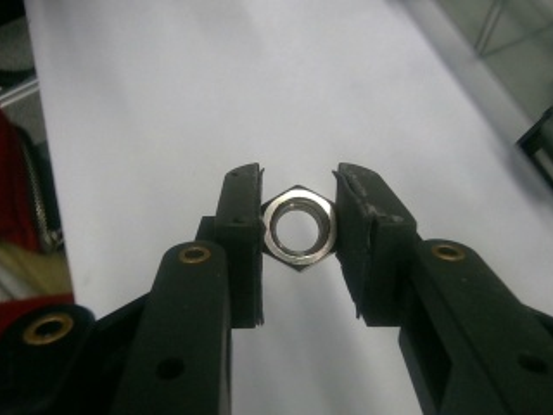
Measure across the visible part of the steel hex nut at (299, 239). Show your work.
Real size ~ 2.0 cm
Edges: (299, 187), (299, 270)
Apparent size = 270 - 187 = 83 px
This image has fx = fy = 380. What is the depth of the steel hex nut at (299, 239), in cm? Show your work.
Distance from the camera = focal length * real size / apparent size = 380 * 2.0 / 83 = 9.2 cm
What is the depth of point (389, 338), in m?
0.136
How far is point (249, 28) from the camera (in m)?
0.199
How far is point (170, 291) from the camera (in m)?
0.062
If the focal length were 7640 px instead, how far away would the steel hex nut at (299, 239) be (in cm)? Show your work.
Distance from the camera = focal length * real size / apparent size = 7640 * 2.0 / 83 = 184.1 cm
